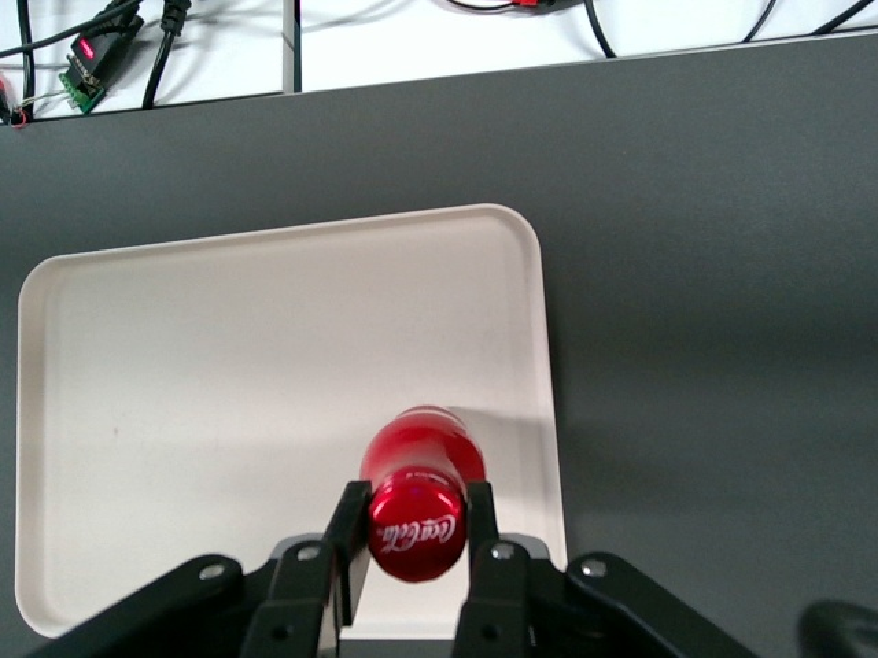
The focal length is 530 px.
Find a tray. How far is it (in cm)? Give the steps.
Location: (211, 380)
Edge pixels: (18, 450), (551, 384)
Size in pixels = √((551 - 18)² + (450 - 384)²) = 537 px
Actual size ≈ 37.4 cm
Distance from the camera = focal length · actual size / size in pixels = 530 · 37.4 / 537 = 36.9 cm
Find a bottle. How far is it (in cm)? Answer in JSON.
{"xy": [421, 459], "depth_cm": 14.8}
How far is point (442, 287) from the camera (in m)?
0.345
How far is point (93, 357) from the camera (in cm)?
37.6
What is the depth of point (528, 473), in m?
0.326
